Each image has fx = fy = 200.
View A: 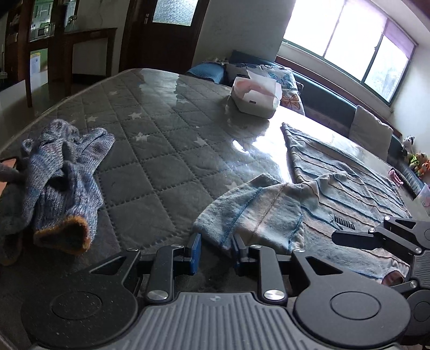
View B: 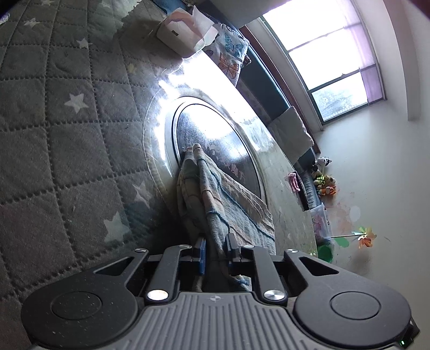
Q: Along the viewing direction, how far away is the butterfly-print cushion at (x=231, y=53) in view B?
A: That's 128 centimeters.
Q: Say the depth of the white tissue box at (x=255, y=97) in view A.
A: I'd estimate 40 centimeters.
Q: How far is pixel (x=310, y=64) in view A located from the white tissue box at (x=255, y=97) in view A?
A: About 232 centimeters.
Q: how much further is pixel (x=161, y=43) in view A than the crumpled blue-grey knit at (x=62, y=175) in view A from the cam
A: 155 centimeters.
